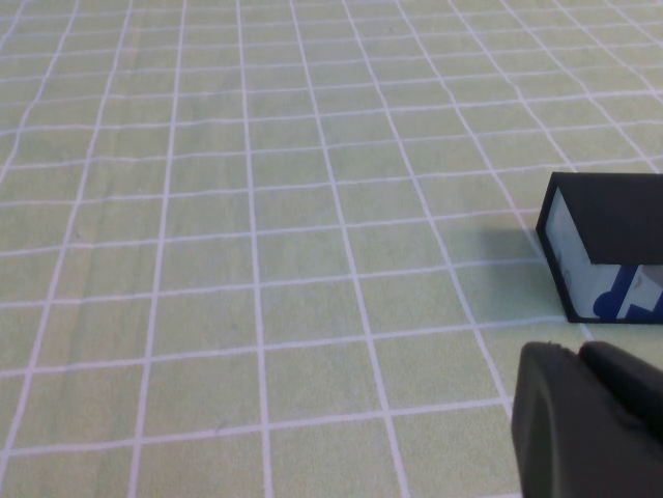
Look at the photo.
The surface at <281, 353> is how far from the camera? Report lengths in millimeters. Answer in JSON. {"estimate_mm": 268}
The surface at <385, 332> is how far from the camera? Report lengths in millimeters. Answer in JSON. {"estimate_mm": 277}
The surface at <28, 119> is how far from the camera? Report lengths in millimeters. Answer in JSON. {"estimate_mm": 406}
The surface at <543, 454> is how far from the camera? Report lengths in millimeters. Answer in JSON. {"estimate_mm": 95}
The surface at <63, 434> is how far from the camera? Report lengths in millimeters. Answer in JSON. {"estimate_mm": 240}
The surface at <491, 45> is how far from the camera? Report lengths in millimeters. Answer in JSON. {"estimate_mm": 490}
